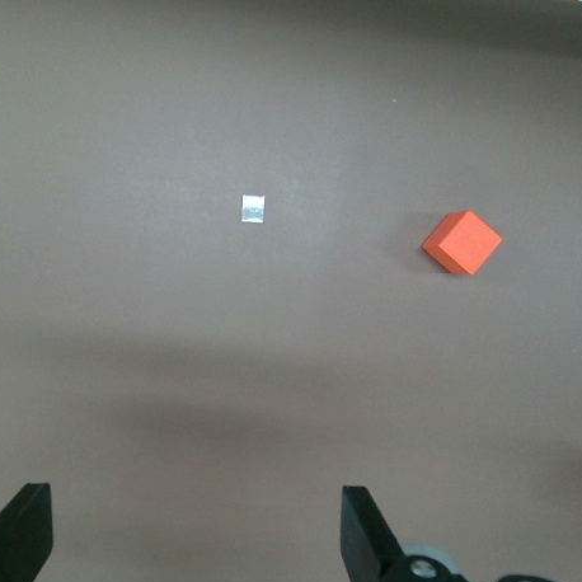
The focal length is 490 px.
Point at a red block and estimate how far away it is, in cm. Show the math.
Position in the image: (463, 242)
Endpoints: (439, 223), (484, 261)
Apparent span = sqrt((484 - 439)^2 + (261 - 223)^2) = 59 px
True span ≈ 6.3 cm
Depth = focal length * true span / apparent span = 490 * 6.3 / 59 = 52.3 cm
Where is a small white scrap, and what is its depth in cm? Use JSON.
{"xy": [252, 202], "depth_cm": 55.2}
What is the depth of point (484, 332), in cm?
57.0
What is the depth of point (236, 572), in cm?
60.0
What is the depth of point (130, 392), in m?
0.574
